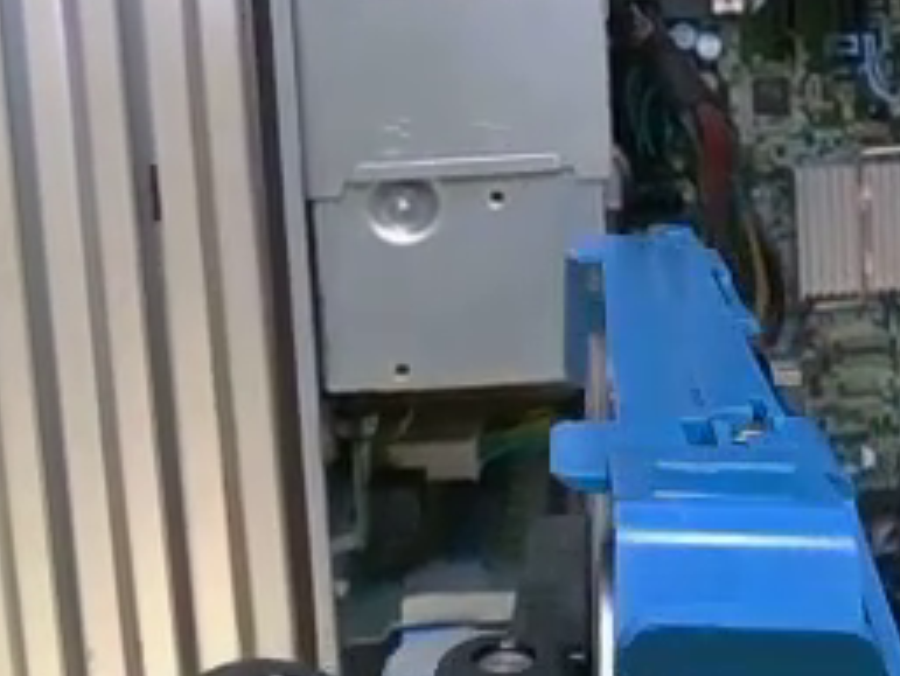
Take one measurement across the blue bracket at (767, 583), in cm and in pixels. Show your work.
Actual size ≈ 2.1 cm
Endpoints: (613, 609), (872, 566)
Apparent size = √((872 - 613)² + (609 - 566)²) = 263 px
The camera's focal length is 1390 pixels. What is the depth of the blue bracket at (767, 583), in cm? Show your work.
Depth = focal length · actual size / apparent size = 1390 · 2.1 / 263 = 11.1 cm
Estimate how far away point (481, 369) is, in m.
0.307
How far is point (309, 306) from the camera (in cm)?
30.3
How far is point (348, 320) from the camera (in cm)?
30.6
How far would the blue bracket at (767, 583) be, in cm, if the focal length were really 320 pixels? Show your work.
Depth = focal length · actual size / apparent size = 320 · 2.1 / 263 = 2.6 cm
